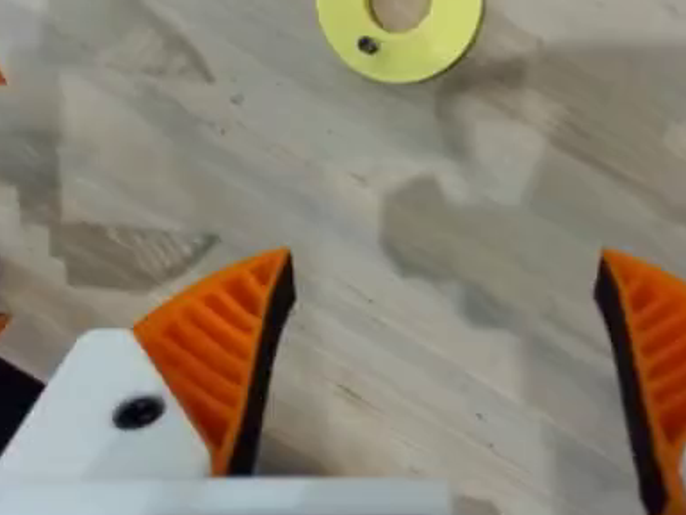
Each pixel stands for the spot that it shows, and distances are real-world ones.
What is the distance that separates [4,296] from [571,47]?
39.2cm

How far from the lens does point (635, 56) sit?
0.324 m

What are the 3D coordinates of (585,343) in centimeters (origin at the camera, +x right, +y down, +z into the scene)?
(14.3, 5.1, 37.4)

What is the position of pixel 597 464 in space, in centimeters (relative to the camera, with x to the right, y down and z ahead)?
(15.8, 12.9, 39.4)

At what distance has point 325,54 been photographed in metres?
0.365

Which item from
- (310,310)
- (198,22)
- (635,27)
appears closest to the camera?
(635,27)

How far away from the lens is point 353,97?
0.368 metres

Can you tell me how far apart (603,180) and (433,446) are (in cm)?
19.7

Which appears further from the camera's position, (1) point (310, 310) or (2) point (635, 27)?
(1) point (310, 310)

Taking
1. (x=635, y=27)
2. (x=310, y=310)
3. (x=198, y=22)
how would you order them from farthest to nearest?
(x=310, y=310), (x=198, y=22), (x=635, y=27)

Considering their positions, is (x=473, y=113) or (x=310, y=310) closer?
(x=473, y=113)

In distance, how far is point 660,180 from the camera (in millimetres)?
339

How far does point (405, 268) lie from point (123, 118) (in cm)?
19.1

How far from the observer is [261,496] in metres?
0.117

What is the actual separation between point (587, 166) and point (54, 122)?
1.047 ft

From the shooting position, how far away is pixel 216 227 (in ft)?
1.351

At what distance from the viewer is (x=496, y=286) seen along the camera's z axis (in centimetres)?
37.8

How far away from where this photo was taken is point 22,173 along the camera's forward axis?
0.434m

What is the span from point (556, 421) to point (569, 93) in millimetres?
198

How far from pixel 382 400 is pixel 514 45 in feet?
0.751

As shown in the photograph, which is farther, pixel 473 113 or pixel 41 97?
pixel 41 97

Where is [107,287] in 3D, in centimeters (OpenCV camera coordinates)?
(-14.9, 1.9, 44.3)

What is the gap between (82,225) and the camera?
43.4cm
